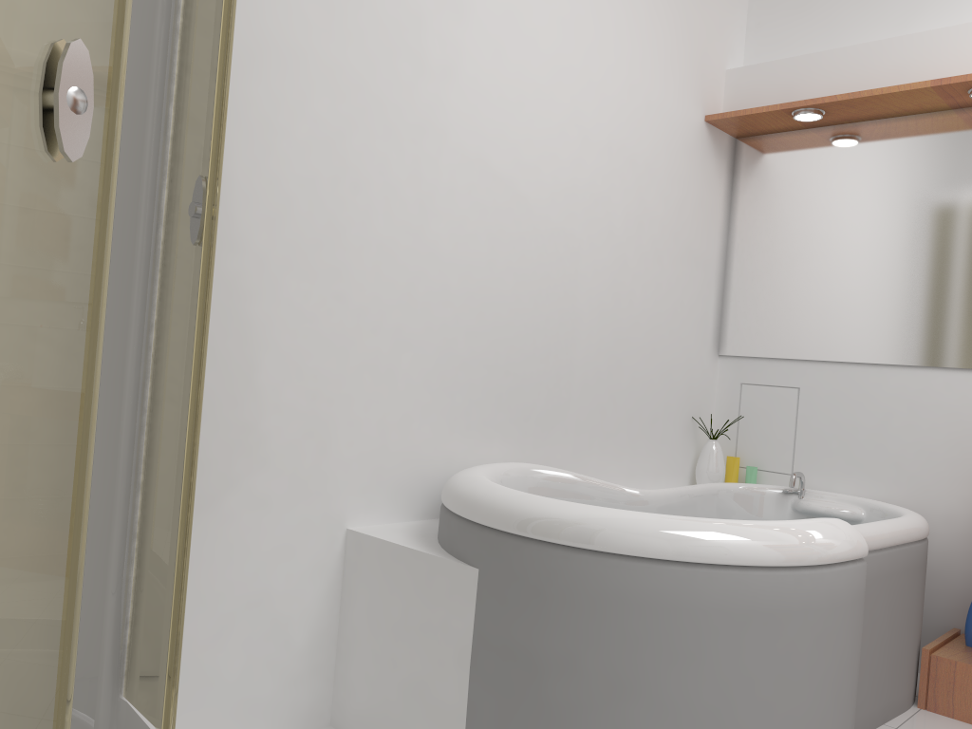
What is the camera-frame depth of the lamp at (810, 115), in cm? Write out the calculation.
Edge pixels: (792, 114), (824, 114)
Real span across the line of sight ≈ 11.6 cm
Span in pixels = 824 - 792 = 32 px
Focal length ≈ 840 px
Distance = focal length * real span / span in pixels = 840 * 11.6 / 32 = 304.5 cm
